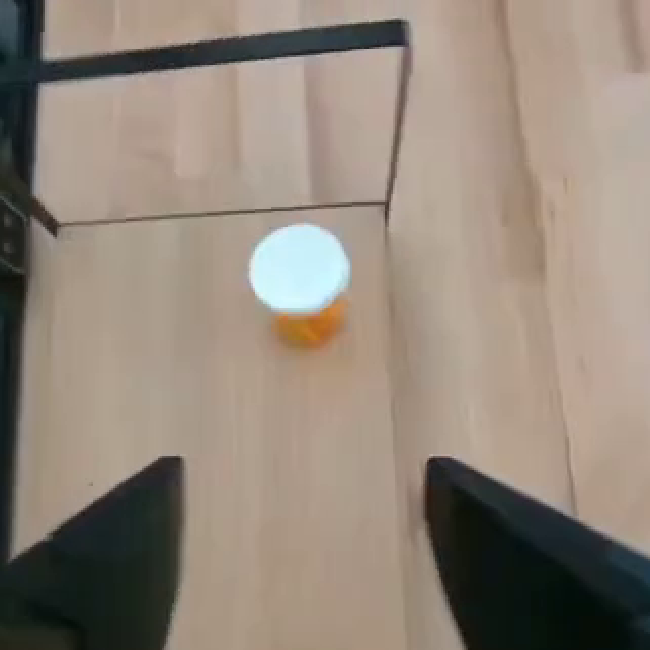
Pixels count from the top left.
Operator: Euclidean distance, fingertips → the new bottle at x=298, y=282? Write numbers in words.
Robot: eight inches
